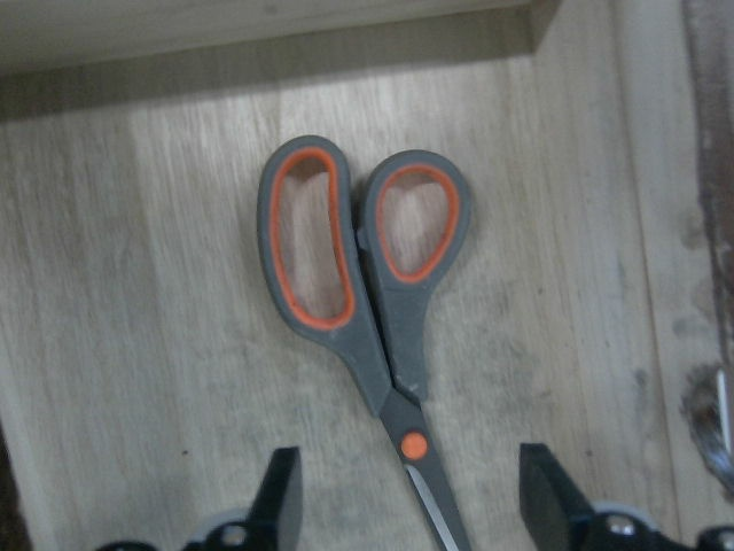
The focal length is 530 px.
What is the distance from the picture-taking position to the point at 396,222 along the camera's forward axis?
19.6 cm

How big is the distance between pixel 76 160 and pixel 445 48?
135 millimetres

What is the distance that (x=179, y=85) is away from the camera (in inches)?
7.20

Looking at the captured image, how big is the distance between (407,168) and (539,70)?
59 mm

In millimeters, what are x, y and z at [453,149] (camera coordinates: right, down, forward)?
(31, -46, 193)

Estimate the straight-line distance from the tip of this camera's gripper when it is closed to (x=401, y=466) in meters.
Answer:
0.050

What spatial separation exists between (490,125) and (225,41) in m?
0.096

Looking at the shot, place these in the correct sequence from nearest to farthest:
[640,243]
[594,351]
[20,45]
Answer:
[20,45] < [640,243] < [594,351]

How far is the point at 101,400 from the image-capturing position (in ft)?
0.632

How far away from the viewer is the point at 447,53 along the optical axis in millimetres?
187

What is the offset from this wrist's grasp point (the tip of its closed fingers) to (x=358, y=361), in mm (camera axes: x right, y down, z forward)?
(-16, -27, 33)

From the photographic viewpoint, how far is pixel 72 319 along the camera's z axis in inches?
7.48

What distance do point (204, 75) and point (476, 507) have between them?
0.192 metres

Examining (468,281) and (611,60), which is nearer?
(611,60)

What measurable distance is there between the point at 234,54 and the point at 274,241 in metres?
0.066

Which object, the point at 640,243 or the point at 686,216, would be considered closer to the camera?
the point at 686,216

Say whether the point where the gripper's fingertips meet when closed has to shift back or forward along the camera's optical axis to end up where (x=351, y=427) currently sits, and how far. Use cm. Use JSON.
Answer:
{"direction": "forward", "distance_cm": 4.3}

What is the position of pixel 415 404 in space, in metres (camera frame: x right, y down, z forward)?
(0.018, 0.048, 0.200)

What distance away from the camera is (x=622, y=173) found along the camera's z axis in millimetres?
182

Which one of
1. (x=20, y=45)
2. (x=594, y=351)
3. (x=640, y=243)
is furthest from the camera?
(x=594, y=351)

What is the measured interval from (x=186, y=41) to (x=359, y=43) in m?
0.058

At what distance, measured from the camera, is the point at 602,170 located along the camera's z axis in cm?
18.8

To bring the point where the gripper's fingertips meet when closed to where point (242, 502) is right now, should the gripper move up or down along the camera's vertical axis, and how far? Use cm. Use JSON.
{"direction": "down", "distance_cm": 2.7}

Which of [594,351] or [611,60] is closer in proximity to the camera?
[611,60]

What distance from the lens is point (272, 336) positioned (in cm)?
19.7

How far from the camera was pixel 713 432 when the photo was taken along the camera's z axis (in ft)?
0.531

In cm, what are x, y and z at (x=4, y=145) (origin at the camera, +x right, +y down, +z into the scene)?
(-12.6, -4.6, 18.4)
